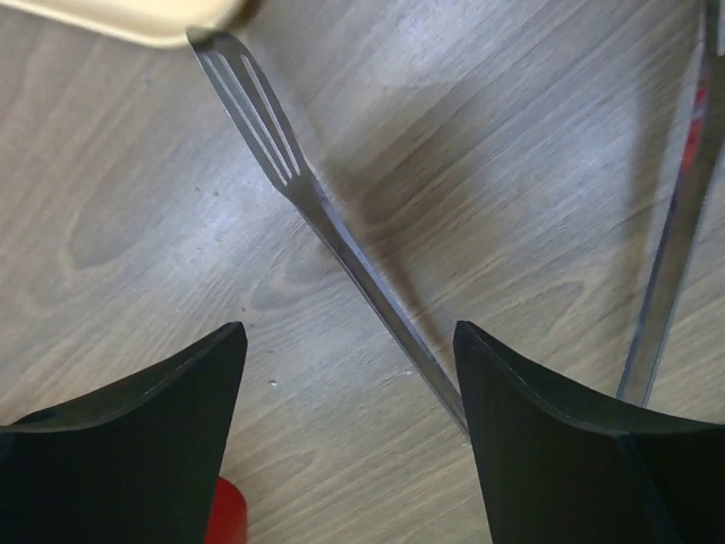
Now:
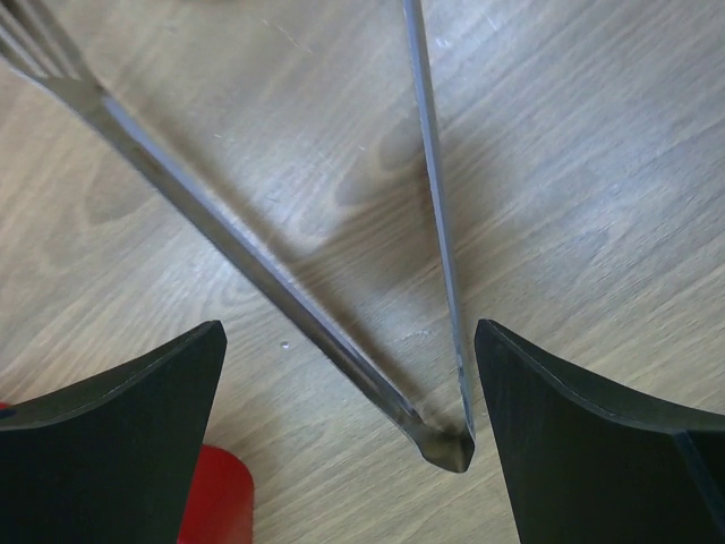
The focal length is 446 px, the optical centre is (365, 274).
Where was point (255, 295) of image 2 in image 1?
hidden
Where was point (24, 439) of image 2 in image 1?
on the gripper
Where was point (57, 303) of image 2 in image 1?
[44, 342]
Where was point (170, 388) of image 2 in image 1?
on the gripper
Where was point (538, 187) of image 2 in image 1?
[518, 242]
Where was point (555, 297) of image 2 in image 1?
[533, 342]
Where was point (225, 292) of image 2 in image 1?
hidden
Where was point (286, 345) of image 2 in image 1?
[274, 382]
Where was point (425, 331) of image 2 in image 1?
[408, 372]
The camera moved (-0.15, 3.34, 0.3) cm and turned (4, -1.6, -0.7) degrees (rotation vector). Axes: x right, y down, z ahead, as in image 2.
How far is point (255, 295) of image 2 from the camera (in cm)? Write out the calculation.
In image 1: hidden, so can't triangulate
Depth ≈ 20.1 cm
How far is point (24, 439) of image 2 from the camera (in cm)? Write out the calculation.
In image 1: it moves with the camera, so can't triangulate
Depth ≈ 6.4 cm
